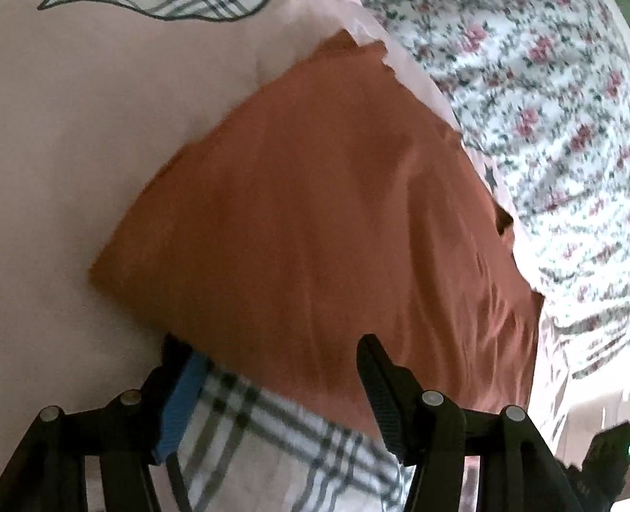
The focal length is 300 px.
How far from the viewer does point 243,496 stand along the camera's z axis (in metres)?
0.096

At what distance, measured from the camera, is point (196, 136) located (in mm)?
132

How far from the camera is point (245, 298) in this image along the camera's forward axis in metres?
0.119

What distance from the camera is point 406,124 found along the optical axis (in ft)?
0.761

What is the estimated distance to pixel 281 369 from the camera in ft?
0.404

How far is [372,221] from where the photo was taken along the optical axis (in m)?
0.178

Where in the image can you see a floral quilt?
[557,104]

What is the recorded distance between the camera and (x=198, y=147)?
0.407 ft

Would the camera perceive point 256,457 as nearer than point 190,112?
Yes

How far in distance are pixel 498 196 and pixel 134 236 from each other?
17.90 inches

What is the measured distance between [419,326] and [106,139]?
208mm

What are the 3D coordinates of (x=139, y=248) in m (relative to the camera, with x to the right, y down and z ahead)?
(-0.065, -0.003, 0.098)

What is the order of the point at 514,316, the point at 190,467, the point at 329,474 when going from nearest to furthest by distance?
the point at 190,467 → the point at 329,474 → the point at 514,316

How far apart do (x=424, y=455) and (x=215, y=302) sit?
9.0cm

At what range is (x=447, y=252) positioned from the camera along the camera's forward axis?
0.227 m

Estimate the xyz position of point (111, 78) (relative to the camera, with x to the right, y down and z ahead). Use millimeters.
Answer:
(-99, -92, 106)

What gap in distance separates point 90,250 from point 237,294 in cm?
6.1
